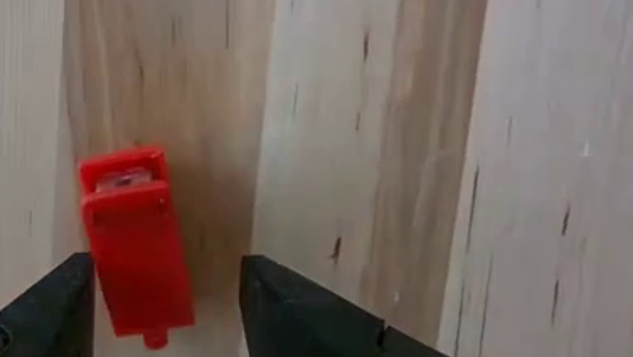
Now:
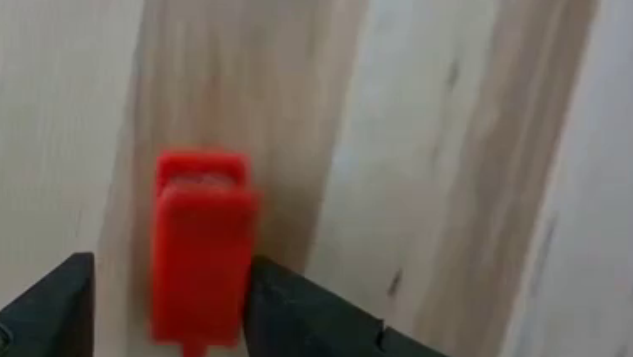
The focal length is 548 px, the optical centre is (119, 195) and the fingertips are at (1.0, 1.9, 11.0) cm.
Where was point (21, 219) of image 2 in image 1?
out of view
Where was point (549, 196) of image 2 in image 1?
[470, 146]
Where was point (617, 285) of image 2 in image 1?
[543, 225]
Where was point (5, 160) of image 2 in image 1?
out of view
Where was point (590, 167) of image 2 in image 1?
[505, 116]
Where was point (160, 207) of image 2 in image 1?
[93, 204]
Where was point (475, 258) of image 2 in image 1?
[409, 216]
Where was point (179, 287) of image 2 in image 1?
[126, 279]
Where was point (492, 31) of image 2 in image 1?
[398, 0]
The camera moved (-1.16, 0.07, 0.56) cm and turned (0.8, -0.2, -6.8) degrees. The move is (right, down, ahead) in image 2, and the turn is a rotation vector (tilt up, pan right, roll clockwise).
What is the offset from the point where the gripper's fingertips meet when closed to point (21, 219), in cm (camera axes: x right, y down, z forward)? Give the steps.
In image 1: out of view, so can't triangulate
Estimated depth ~ 11.6 cm
Right of the camera = (x - centre x) * depth / focal length = (21 - 119) * 11.6 / 548 = -2.1 cm
Down from the camera = (y - centre y) * depth / focal length = (219 - 195) * 11.6 / 548 = 0.5 cm
From the fingertips = (right, down, depth) - fingertips = (-2.1, 0.5, 11.6) - (1.0, 1.9, 11.0) = (-3.1, -1.4, 0.6) cm
Between the fingers? maybe
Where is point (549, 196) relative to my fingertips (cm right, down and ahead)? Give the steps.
In image 1: (470, 146)
Lens distortion: small
Corrected for the turn = (470, 146) rotated by (-0.8, 0.2, 6.8) degrees = (475, 196)
Parallax in x = 475 - 549 = -74 px
Pixels from centre = 475 - 119 = 356 px
Depth = (focal length * move right - pixels from centre * move ahead) / parallax = (548 * (-1.16) - 356 * 0.56) / (-74) = (-635.68 - 199.36) / (-74) = -835.04 / (-74) = 11.3 cm
Right of the camera = (x - centre x) * depth / focal length = (549 - 119) * 11.3 / 548 = 8.9 cm
Down from the camera = (y - centre y) * depth / focal length = (196 - 195) * 11.3 / 548 = 0.0 cm
From the fingertips = (right, down, depth) - fingertips = (8.9, 0.0, 11.3) - (1.0, 1.9, 11.0) = (7.9, -1.9, 0.3) cm
Between the fingers? no
